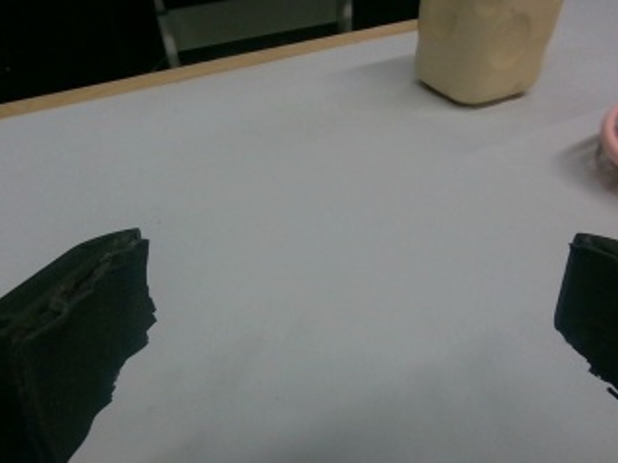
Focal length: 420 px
The cup located at (483,45) has a depth from the camera of 29.8cm.
In this image, the depth of pixel (211,261) is roughly 21.9cm.
For pixel (85,211) versus pixel (447,431), closer to the camera is pixel (447,431).
Relative to the camera, pixel (56,321) sits at a depth of 6.2cm.
Pixel (533,155) is at a depth of 27.9cm.
